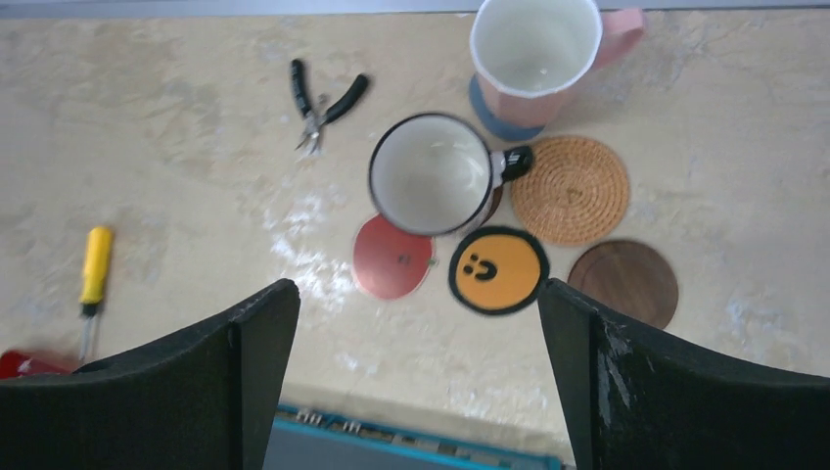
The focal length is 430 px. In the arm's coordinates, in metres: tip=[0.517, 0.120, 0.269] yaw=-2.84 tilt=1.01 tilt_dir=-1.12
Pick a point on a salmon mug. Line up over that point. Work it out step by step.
Salmon mug: pixel (543, 41)
Where the gripper would land: (480, 283)
Offset right in the picture ≈ 0.056 m
Offset up in the picture ≈ 0.180 m
Picture right, in the arm's axes = (cos(yaw), sin(yaw)) = (cos(-2.84), sin(-2.84)) = (-0.955, -0.297)
Picture up, in the arm's axes = (-sin(yaw), cos(yaw)) = (0.297, -0.955)
Move = offset right × picture right + offset up × picture up = 0.056 × (-0.955, -0.297) + 0.180 × (0.297, -0.955) = (0.000, -0.189) m
Goal = tip + move = (0.517, 0.120) + (0.000, -0.189) = (0.517, -0.069) m
Length of the move = √(0.000² + (-0.189)²) = 0.189 m
Lined up to begin with (within 0.02 m)? 0.189 ≥ 0.02, so no
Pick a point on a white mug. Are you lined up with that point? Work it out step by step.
White mug: pixel (437, 170)
Where the gripper would land: (480, 283)
Offset right in the picture ≈ -0.022 m
Offset up in the picture ≈ 0.081 m
Picture right, in the arm's axes = (cos(yaw), sin(yaw)) = (cos(-2.84), sin(-2.84)) = (-0.955, -0.297)
Picture up, in the arm's axes = (-sin(yaw), cos(yaw)) = (0.297, -0.955)
Move = offset right × picture right + offset up × picture up = -0.022 × (-0.955, -0.297) + 0.081 × (0.297, -0.955) = (0.045, -0.071) m
Goal = tip + move = (0.517, 0.120) + (0.045, -0.071) = (0.562, 0.049) m
Length of the move = √(0.045² + (-0.071)²) = 0.084 m
Lined up (within 0.02 m)? 0.084 ≥ 0.02, so no
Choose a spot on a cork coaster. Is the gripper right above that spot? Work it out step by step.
Cork coaster: pixel (572, 191)
Where the gripper would land: (480, 283)
Offset right in the picture ≈ 0.082 m
Offset up in the picture ≈ 0.080 m
Picture right, in the arm's axes = (cos(yaw), sin(yaw)) = (cos(-2.84), sin(-2.84)) = (-0.955, -0.297)
Picture up, in the arm's axes = (-sin(yaw), cos(yaw)) = (0.297, -0.955)
Move = offset right × picture right + offset up × picture up = 0.082 × (-0.955, -0.297) + 0.080 × (0.297, -0.955) = (-0.055, -0.101) m
Goal = tip + move = (0.517, 0.120) + (-0.055, -0.101) = (0.462, 0.019) m
Length of the move = √((-0.055)² + (-0.101)²) = 0.115 m
Lined up (within 0.02 m)? 0.115 ≥ 0.02, so no
